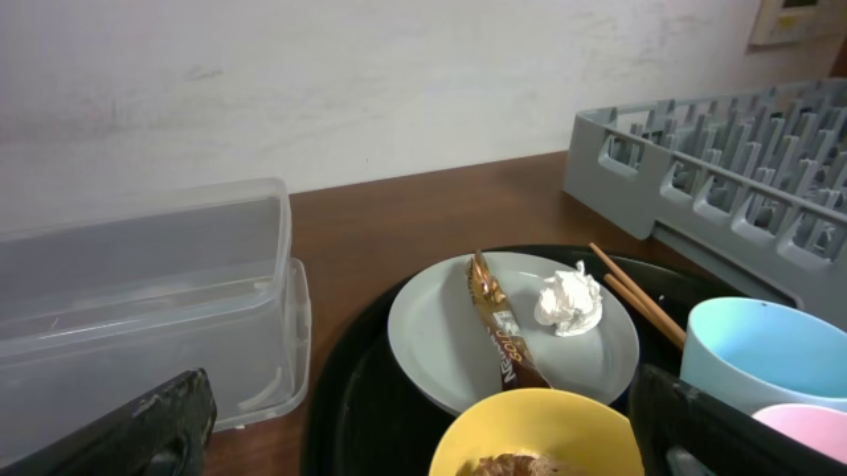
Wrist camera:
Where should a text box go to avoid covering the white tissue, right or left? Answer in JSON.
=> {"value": "left"}
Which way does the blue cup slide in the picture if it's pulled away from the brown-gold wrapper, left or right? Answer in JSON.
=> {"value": "right"}
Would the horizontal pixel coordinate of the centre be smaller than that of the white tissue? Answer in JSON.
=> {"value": "yes"}
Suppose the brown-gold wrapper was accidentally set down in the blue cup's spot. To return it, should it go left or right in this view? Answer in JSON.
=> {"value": "left"}
